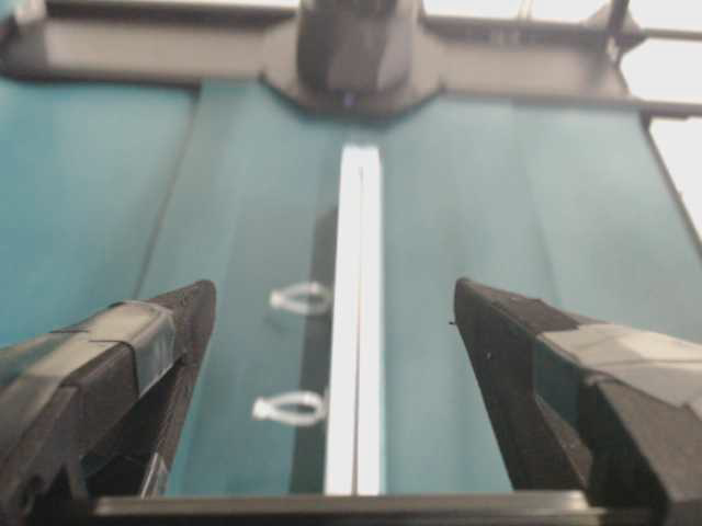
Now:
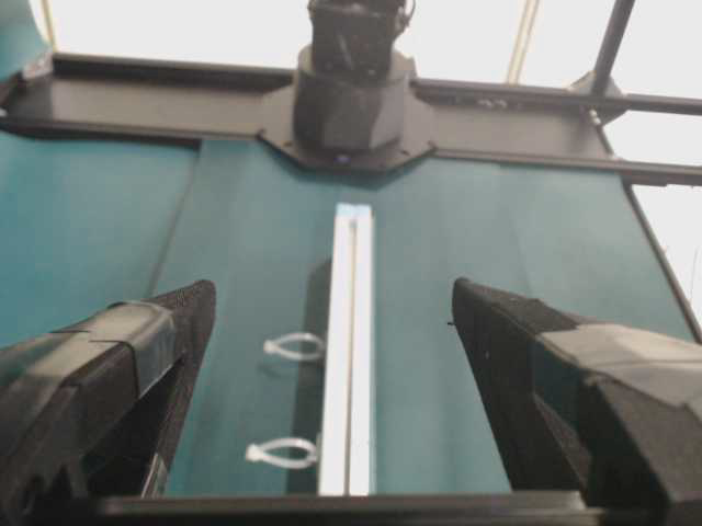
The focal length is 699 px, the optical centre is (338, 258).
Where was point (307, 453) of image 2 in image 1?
[315, 409]
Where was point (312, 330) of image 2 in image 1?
[318, 279]
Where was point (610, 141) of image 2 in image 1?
[627, 80]
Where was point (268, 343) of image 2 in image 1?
[274, 294]
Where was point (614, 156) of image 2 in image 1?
[631, 95]
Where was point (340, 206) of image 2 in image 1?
[346, 151]
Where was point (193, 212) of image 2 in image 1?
[195, 159]
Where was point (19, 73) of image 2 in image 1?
[11, 18]
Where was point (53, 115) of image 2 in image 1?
[48, 61]
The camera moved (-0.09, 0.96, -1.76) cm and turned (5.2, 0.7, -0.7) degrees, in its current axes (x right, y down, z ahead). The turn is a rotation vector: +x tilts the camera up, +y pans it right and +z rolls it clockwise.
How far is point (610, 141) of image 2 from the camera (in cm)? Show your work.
Match in image 1: (627, 80)
Lens distortion: small
With the camera's turn undone = (627, 80) rotated by (-5.2, -0.7, 0.7) degrees = (614, 150)
Shift in y = 150 - 141 = 9 px, too small to triangulate
Depth ≈ 84.5 cm
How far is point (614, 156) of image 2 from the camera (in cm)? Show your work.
Match in image 1: (631, 95)
Lens distortion: small
With the camera's turn undone = (631, 95) rotated by (-5.2, -0.7, 0.7) degrees = (618, 165)
Shift in y = 165 - 156 = 9 px, too small to triangulate
Depth ≈ 81.1 cm
